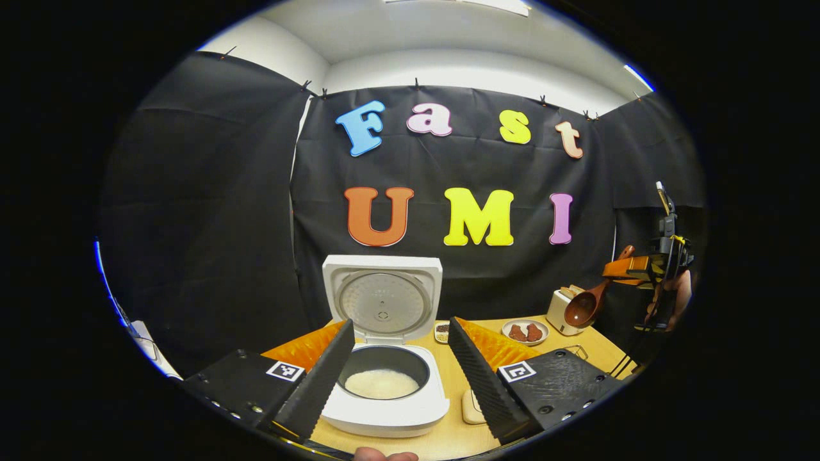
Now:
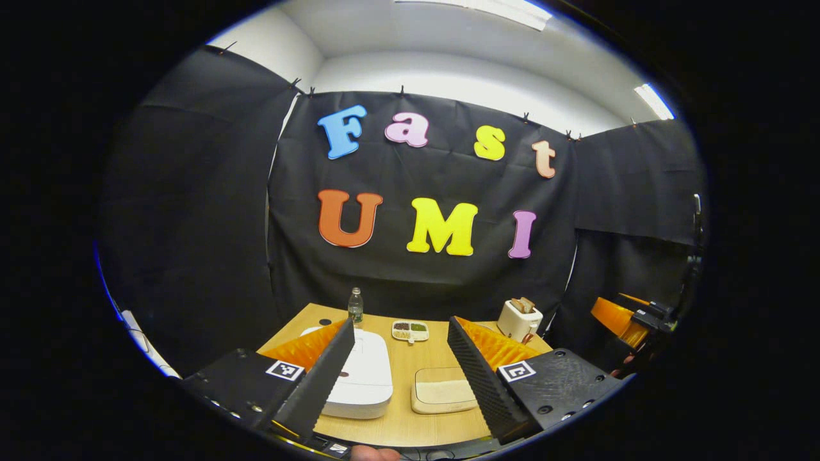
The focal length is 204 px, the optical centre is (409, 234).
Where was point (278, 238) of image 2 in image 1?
[306, 242]
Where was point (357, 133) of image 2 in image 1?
[378, 128]
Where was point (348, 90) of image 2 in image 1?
[361, 88]
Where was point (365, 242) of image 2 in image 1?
[399, 239]
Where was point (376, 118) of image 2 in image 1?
[395, 111]
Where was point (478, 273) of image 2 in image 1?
[522, 263]
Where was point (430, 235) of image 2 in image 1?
[467, 227]
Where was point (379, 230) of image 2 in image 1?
[413, 225]
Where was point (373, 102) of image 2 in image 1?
[390, 97]
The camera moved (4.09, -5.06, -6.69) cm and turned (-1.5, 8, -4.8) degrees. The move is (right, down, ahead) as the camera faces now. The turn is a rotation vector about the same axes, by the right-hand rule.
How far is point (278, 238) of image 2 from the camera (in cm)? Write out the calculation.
Same point in image 1: (306, 242)
Lens distortion: too large to triangulate
Depth ≈ 93.0 cm
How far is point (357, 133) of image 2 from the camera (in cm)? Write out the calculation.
Same point in image 1: (378, 128)
Lens distortion: too large to triangulate
Depth ≈ 92.2 cm
